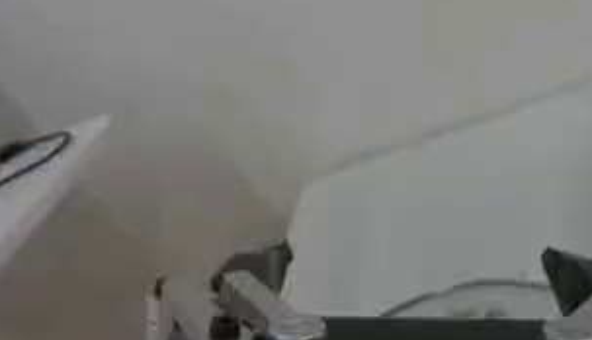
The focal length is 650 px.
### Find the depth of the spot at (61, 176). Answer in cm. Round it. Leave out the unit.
64

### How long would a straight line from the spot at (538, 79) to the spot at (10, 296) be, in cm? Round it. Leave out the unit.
85

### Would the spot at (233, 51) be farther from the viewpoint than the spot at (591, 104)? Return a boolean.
True

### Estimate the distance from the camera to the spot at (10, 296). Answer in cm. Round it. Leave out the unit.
108

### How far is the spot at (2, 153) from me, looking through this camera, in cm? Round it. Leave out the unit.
76

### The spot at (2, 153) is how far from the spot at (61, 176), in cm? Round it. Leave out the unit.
16

